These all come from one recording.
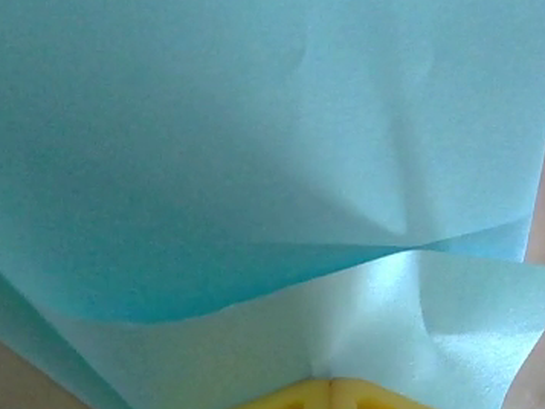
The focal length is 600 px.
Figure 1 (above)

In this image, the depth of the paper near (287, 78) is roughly 7.7 centimetres.
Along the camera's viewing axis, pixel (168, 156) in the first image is 7.0 centimetres out.
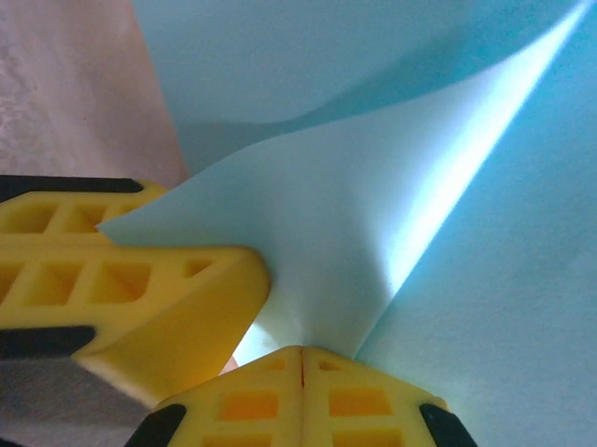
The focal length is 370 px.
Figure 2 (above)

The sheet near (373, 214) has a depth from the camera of 6.4 centimetres.
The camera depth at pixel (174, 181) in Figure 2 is 11.4 centimetres.
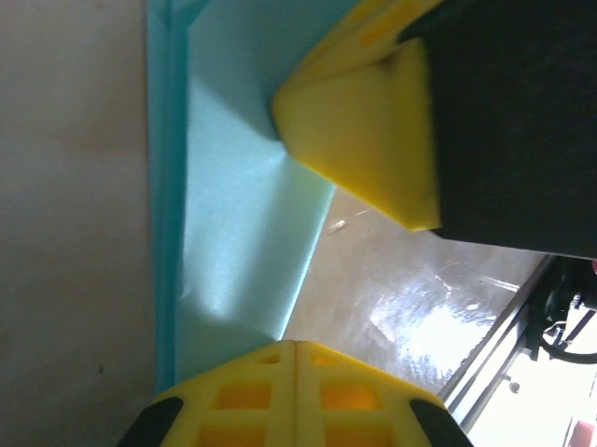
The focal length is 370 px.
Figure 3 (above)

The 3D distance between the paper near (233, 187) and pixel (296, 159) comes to 1.8 centimetres.
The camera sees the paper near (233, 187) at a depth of 7.9 centimetres.
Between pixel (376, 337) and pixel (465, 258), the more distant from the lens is pixel (465, 258).
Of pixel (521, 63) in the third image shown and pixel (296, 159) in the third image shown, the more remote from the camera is pixel (296, 159) in the third image shown.
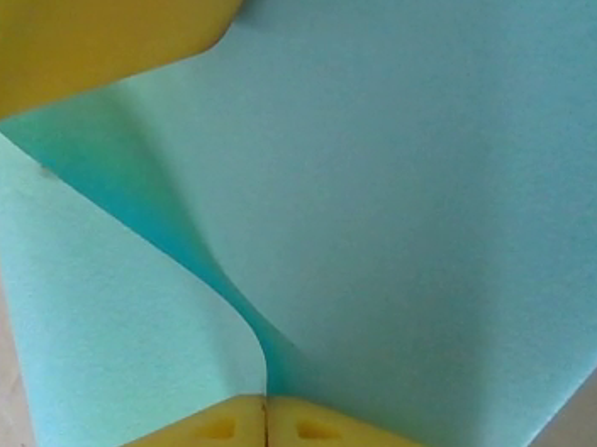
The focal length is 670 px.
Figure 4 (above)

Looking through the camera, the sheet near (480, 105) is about 7.5 centimetres away.
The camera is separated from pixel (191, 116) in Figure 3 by 6.9 centimetres.
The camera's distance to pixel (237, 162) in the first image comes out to 7.6 centimetres.
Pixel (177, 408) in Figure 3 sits 6.1 centimetres from the camera.
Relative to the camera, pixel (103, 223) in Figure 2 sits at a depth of 7.9 centimetres.
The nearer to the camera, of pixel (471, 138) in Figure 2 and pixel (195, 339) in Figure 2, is pixel (471, 138) in Figure 2.
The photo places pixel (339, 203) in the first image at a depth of 8.7 centimetres.
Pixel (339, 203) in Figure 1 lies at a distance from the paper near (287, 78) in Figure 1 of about 2.1 centimetres.
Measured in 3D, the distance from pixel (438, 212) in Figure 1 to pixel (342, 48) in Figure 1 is 3.5 centimetres.
